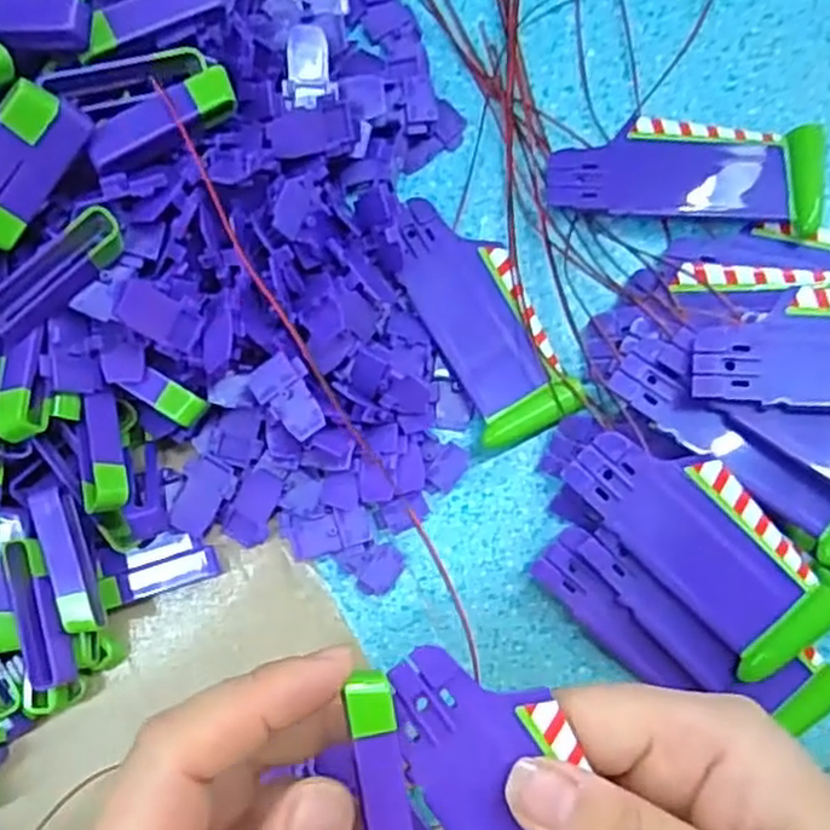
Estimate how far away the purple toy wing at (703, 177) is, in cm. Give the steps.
Edge pixels: (546, 163), (824, 184)
True size ~ 9.3 cm
Apparent size = sqrt((824 - 546)**2 + (184 - 163)**2) = 279 px
Focal length ~ 800 px
Distance from the camera = focal length * true size / apparent size = 800 * 9.3 / 279 = 26.7 cm
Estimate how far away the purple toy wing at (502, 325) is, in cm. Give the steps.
Edge pixels: (418, 199), (536, 435)
True size ~ 8.8 cm
Apparent size = sqrt((536 - 418)**2 + (435 - 199)**2) = 264 px
Distance from the camera = focal length * true size / apparent size = 800 * 8.8 / 264 = 26.7 cm
